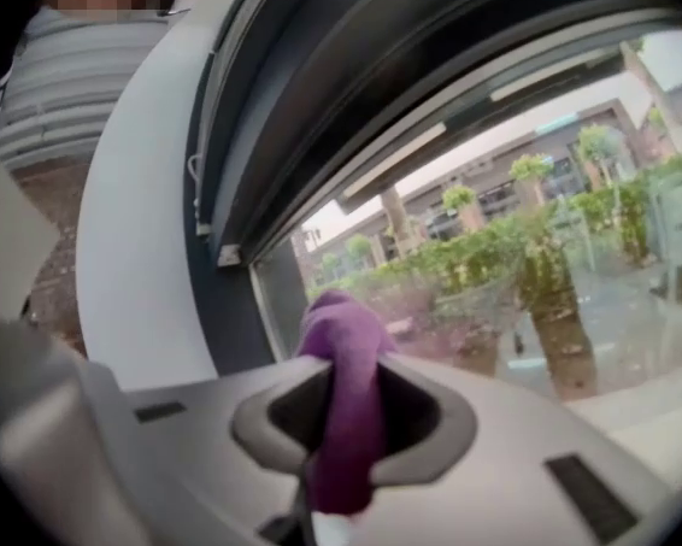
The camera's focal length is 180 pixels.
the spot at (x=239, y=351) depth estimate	31.2 centimeters
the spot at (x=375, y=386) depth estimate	9.2 centimeters
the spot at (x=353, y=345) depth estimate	9.7 centimeters
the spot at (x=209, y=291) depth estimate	29.9 centimeters
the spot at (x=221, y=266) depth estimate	32.0 centimeters
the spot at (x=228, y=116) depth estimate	10.4 centimeters
